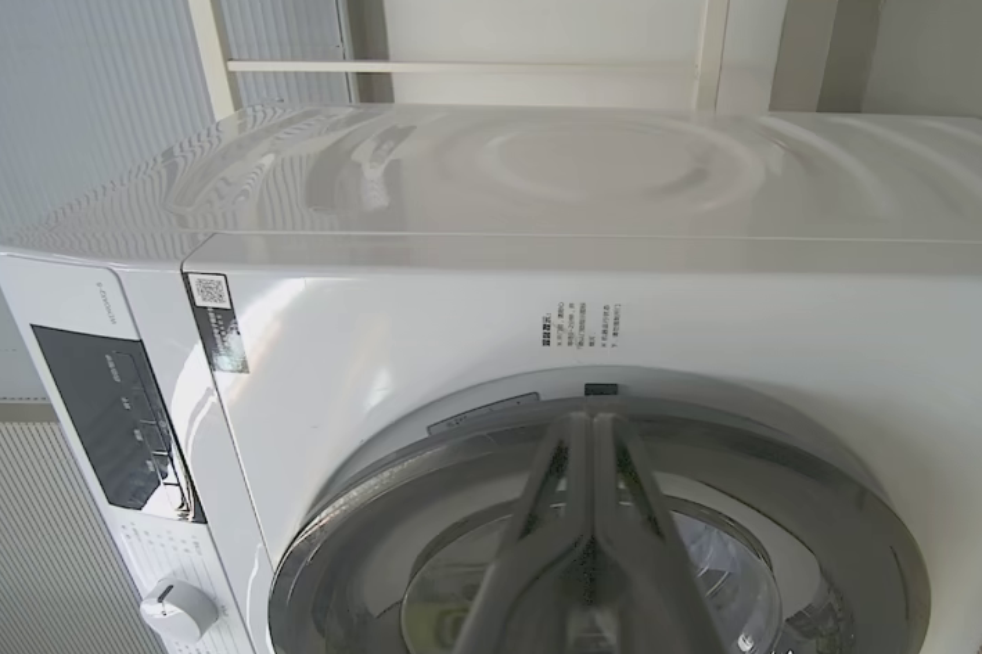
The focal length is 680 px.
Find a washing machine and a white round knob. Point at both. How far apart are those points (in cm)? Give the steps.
Washing machine: pixel (925, 347), depth ~ 40.0 cm
White round knob: pixel (180, 610), depth ~ 48.8 cm
Gap in the image plane ~ 53.8 cm
Depth gap = 48.8 - 40.0 = 8.8 cm
Straight-line distance = sqrt(gap in the image plane**2 + depth gap**2) = sqrt(53.8**2 + 8.8**2) = 54.5 cm
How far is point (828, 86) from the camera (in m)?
0.961
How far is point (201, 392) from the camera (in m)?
0.406
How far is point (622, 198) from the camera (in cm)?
45.4
